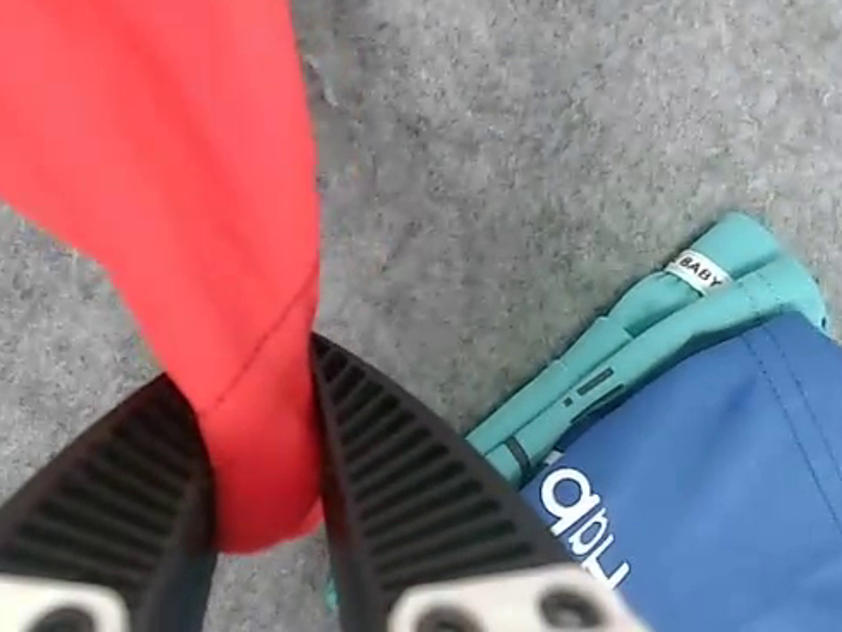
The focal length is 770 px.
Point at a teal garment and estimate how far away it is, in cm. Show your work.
Position in the image: (665, 318)
Edge pixels: (485, 419), (796, 262)
Size in pixels = √((796 - 485)² + (419 - 262)²) = 348 px
True size ≈ 10.1 cm
Distance from the camera = focal length × true size / size in pixels = 770 × 10.1 / 348 = 22.3 cm
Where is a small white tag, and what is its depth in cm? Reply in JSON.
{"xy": [691, 267], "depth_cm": 24.1}
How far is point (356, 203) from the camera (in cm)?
21.7
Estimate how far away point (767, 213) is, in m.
0.266
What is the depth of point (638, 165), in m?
0.245
